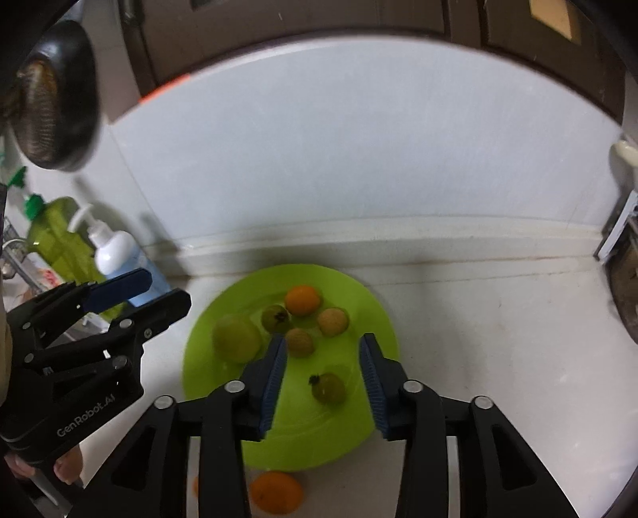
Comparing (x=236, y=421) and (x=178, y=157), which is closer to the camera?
(x=236, y=421)

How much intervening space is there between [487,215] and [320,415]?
0.286 meters

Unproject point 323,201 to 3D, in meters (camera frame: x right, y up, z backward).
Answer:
(0.002, 0.076, -0.250)

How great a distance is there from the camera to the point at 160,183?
0.226 m

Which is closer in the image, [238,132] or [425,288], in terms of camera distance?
[238,132]

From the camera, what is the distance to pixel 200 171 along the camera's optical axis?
0.220 meters

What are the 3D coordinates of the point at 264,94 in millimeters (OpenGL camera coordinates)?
(-48, 150, -162)

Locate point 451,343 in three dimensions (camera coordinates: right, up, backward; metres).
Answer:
(0.133, -0.072, -0.221)

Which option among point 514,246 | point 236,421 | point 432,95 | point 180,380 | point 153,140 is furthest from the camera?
point 514,246

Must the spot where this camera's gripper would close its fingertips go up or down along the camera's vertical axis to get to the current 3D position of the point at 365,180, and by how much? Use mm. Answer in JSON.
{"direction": "up", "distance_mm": 128}

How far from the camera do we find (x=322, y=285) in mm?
270

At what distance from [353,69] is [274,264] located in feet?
0.780

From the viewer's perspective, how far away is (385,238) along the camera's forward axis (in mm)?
267

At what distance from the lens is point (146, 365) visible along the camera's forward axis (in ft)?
0.807

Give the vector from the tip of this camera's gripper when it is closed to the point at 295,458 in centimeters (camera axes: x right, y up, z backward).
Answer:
(-2.3, -11.6, -3.1)

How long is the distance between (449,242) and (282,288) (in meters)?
0.203

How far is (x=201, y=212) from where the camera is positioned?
263 millimetres

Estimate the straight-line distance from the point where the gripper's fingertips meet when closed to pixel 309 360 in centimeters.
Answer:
11.2

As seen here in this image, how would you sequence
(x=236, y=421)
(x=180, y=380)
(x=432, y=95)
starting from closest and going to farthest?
(x=236, y=421) → (x=432, y=95) → (x=180, y=380)

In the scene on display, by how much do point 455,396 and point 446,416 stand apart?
16.4 cm

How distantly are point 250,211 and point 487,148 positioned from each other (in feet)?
0.864

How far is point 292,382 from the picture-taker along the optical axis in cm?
21.8

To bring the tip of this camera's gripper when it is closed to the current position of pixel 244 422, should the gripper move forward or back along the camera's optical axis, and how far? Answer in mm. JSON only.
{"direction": "back", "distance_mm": 65}

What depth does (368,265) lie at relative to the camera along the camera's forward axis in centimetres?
29.9

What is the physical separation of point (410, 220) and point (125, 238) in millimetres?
330

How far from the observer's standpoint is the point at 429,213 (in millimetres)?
252

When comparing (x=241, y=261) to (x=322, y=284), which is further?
(x=241, y=261)
